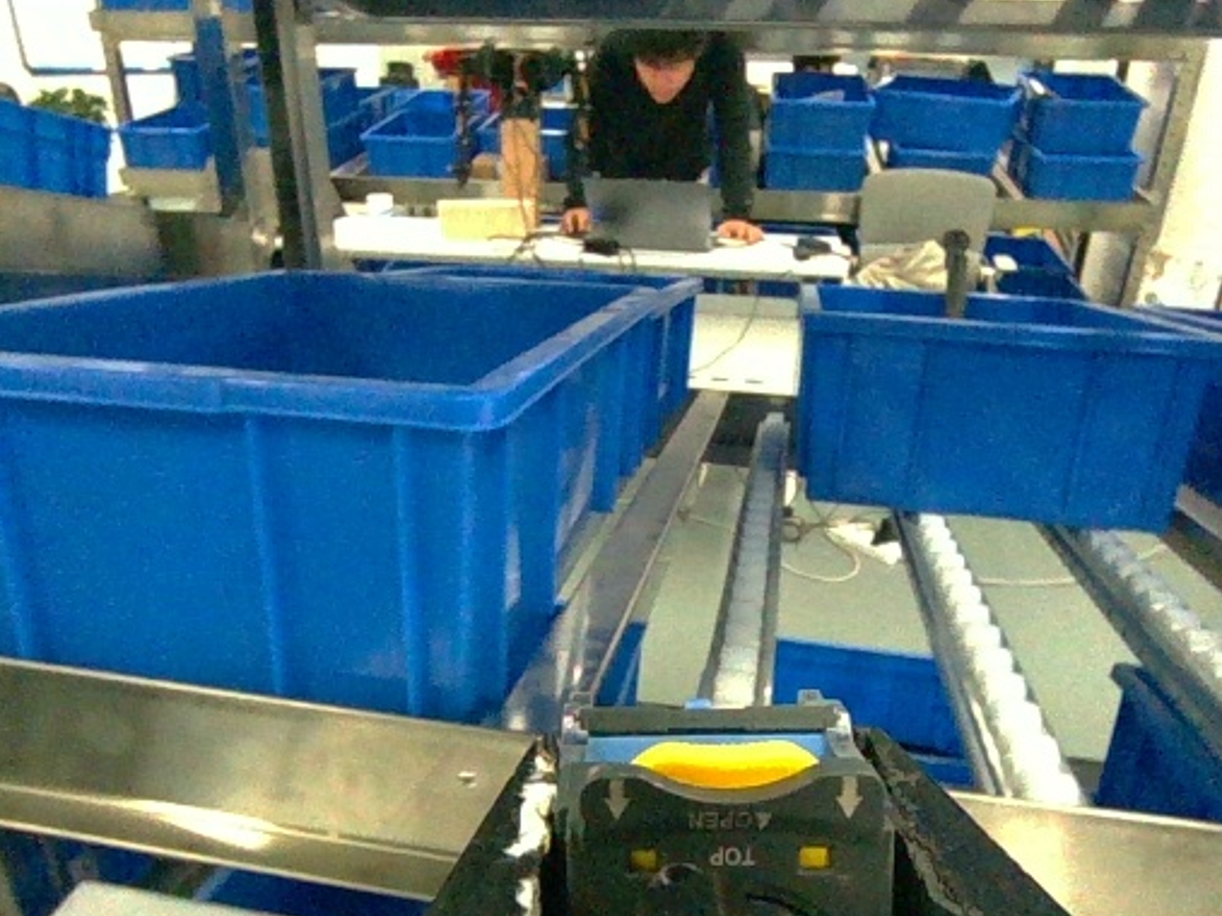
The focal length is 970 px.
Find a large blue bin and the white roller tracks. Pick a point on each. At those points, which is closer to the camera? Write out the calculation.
Large blue bin: pixel (266, 466), depth: about 41.0 cm
White roller tracks: pixel (989, 671), depth: about 66.7 cm
Depths: 41.0 < 66.7
Answer: large blue bin
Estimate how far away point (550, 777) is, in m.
0.081
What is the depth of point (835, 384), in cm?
85.6
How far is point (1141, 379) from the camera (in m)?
0.780
